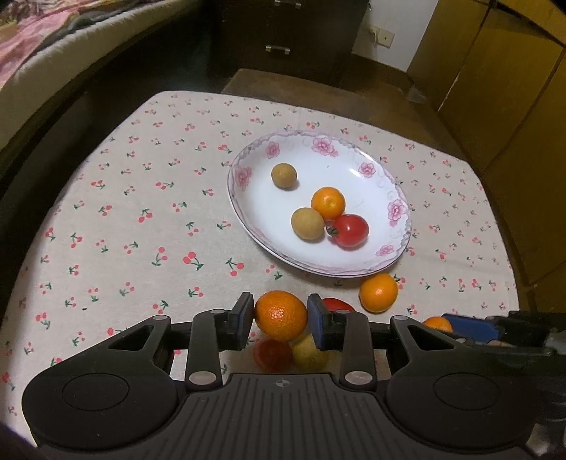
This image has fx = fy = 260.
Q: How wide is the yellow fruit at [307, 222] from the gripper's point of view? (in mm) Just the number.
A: 29
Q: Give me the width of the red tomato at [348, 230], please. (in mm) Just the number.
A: 34
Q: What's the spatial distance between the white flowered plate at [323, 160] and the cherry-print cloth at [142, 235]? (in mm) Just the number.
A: 216
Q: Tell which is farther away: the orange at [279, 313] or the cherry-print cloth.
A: cherry-print cloth
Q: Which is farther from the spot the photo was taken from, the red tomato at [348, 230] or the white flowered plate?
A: white flowered plate
